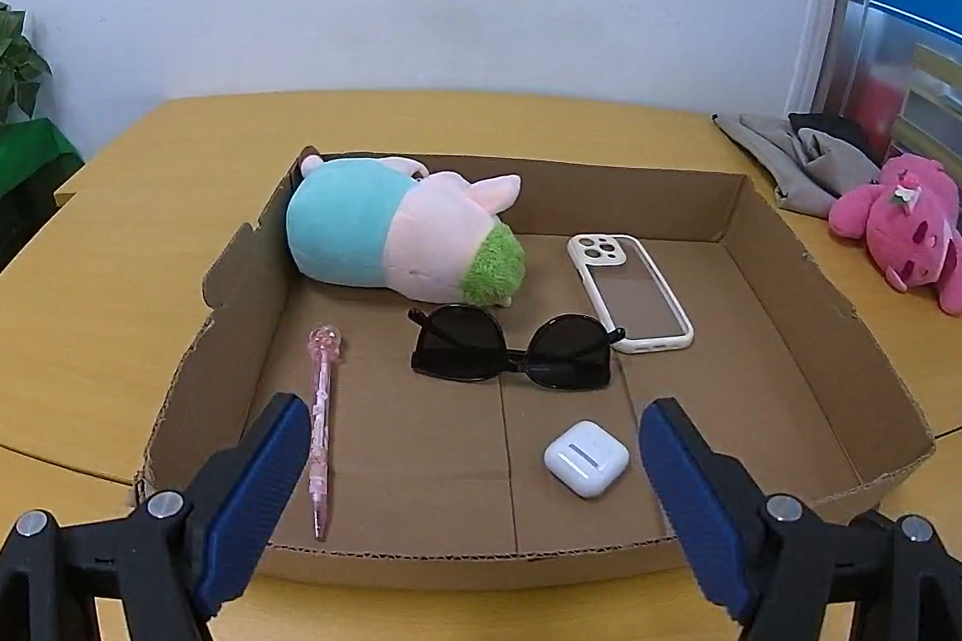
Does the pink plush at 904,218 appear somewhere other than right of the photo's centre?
no
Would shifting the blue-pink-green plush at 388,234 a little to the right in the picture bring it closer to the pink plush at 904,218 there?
yes
